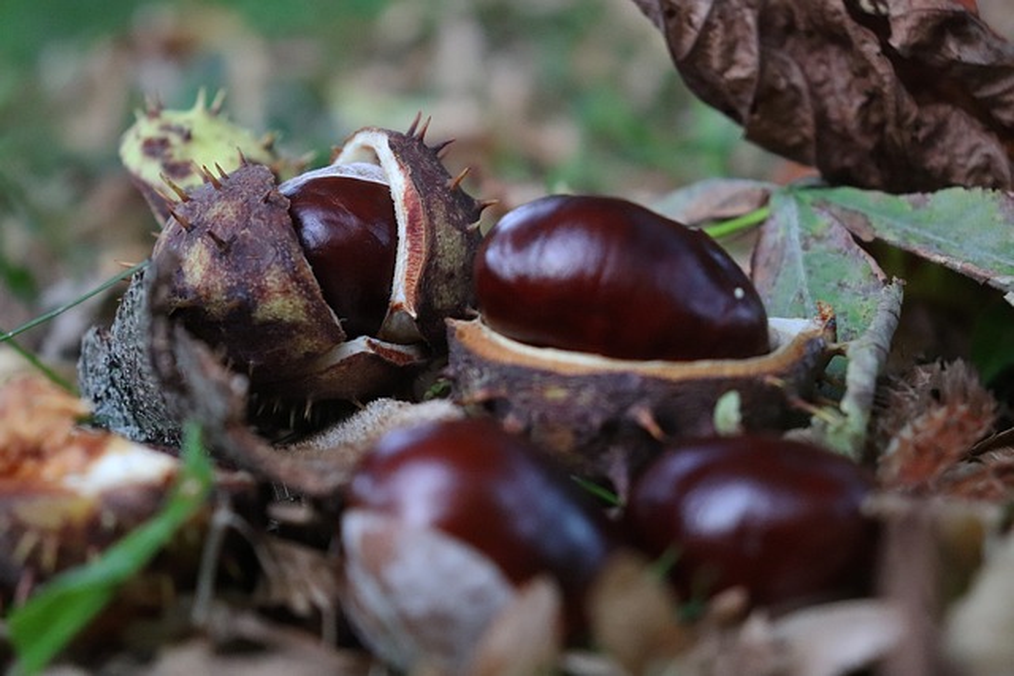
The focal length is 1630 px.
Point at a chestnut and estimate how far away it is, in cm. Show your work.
Location: (617, 284)
Edge pixels: (477, 255), (766, 315)
Size in pixels = sqrt((766 - 477)**2 + (315 - 255)**2) = 295 px
Actual size ~ 3.6 cm
Depth = focal length * actual size / size in pixels = 1630 * 3.6 / 295 = 19.9 cm
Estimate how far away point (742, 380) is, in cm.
20.0
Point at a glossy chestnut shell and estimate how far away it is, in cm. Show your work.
Location: (324, 269)
Edge pixels: (159, 307), (479, 235)
Size in pixels = sqrt((479 - 159)**2 + (307 - 235)**2) = 328 px
Actual size ~ 4.5 cm
Depth = focal length * actual size / size in pixels = 1630 * 4.5 / 328 = 22.4 cm
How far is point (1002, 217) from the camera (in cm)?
24.3
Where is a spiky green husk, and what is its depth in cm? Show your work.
Location: (187, 149)
Edge pixels: (122, 160), (268, 136)
Size in pixels = sqrt((268 - 122)**2 + (160 - 136)**2) = 148 px
Actual size ~ 2.4 cm
Depth = focal length * actual size / size in pixels = 1630 * 2.4 / 148 = 26.4 cm
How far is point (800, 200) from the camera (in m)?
0.271
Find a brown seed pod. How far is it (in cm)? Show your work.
Location: (628, 391)
Edge pixels: (457, 398), (811, 385)
Size in pixels = sqrt((811 - 457)**2 + (398 - 385)**2) = 354 px
Actual size ~ 4.3 cm
Depth = focal length * actual size / size in pixels = 1630 * 4.3 / 354 = 19.8 cm
